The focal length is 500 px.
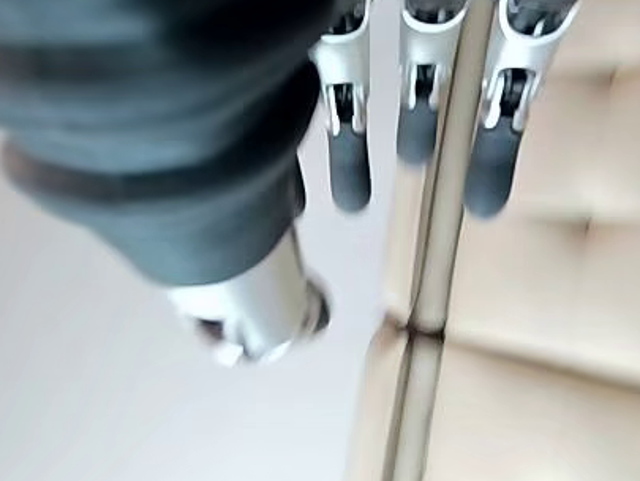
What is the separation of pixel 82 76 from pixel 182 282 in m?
0.034

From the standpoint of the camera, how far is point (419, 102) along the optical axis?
155 mm

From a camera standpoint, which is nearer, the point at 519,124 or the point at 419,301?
the point at 519,124

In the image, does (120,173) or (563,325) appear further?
(563,325)

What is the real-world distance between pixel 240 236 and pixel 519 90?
103mm

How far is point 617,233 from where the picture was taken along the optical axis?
0.696 m

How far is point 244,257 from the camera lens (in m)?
0.077

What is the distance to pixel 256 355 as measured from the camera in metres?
0.101

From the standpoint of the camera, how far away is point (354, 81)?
0.137 meters

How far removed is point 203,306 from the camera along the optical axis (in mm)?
84

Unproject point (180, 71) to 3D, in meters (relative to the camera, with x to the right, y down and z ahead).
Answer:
(-0.016, -0.019, 0.056)

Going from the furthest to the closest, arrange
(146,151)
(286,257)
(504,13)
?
(504,13), (286,257), (146,151)

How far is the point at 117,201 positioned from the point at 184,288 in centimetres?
2.1

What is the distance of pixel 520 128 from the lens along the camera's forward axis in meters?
0.148

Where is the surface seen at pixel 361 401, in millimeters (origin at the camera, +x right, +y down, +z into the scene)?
(66, 254, 787)

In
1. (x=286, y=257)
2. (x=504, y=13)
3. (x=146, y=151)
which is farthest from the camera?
(x=504, y=13)

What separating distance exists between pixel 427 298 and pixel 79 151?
75.6cm

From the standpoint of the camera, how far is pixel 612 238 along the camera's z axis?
69.6cm

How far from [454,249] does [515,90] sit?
25.86 inches

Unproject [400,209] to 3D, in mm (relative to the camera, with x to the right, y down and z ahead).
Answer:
(131, -49, 801)

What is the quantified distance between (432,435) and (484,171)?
0.679m

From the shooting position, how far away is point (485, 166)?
0.502 ft
